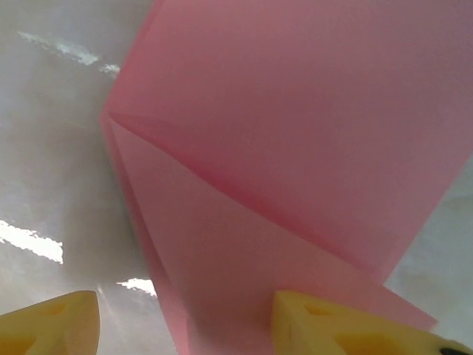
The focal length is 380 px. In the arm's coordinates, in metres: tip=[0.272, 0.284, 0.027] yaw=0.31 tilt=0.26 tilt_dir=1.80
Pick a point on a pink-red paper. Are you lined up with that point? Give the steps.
Pink-red paper: pixel (297, 108)
Spot straight below the gripper: (185, 291)
Error right in the picture ≈ 0.031 m
Error up in the picture ≈ 0.048 m
Picture right, in the arm's axes = (cos(yaw), sin(yaw)) = (cos(0.31), sin(0.31)) = (0.952, 0.305)
Picture up, in the arm's axes = (-sin(yaw), cos(yaw)) = (-0.305, 0.952)
Move = error right × picture right + error up × picture up = 0.031 × (0.952, 0.305) + 0.048 × (-0.305, 0.952) = (0.015, 0.055) m
Target = tip + move = (0.272, 0.284) + (0.015, 0.055) = (0.287, 0.339) m
Length of the move = √(0.015² + 0.055²) = 0.057 m
Lined up (within 0.02 m)? 0.057 ≥ 0.02, so no
